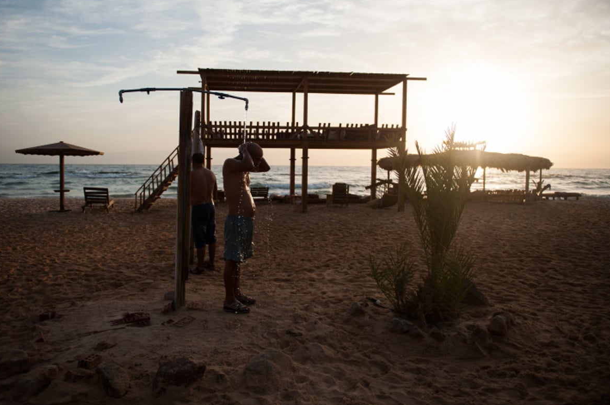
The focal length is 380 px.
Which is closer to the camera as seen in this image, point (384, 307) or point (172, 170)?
point (384, 307)

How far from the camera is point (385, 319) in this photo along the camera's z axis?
4.49 m

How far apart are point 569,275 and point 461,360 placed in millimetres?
4044

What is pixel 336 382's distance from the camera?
3.21 m

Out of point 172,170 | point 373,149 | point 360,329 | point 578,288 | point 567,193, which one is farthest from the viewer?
point 567,193

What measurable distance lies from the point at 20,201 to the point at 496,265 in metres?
23.3

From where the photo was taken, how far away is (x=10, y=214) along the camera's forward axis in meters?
14.2

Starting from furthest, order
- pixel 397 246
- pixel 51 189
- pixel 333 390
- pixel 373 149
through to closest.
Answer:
pixel 51 189 > pixel 373 149 > pixel 397 246 > pixel 333 390

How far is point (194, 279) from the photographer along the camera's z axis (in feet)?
19.5

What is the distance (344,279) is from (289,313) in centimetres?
184

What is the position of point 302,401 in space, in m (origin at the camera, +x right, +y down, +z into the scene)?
(-0.02, 1.54, 2.92)

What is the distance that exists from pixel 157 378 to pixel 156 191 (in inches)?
504

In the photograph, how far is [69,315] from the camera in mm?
4374

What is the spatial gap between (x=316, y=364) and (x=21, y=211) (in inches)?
658

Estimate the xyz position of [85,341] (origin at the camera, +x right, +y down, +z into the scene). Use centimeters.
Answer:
(-213, 135, 367)

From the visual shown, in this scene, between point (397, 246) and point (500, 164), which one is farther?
point (500, 164)

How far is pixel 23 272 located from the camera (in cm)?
626

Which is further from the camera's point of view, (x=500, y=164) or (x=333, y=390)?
(x=500, y=164)

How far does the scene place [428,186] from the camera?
439 cm

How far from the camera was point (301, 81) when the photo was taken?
48.3 ft

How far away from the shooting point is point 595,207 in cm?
1951

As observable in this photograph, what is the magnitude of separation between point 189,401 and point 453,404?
6.69 feet

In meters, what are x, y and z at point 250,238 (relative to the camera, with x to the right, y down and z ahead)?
(-0.64, 0.41, 4.41)
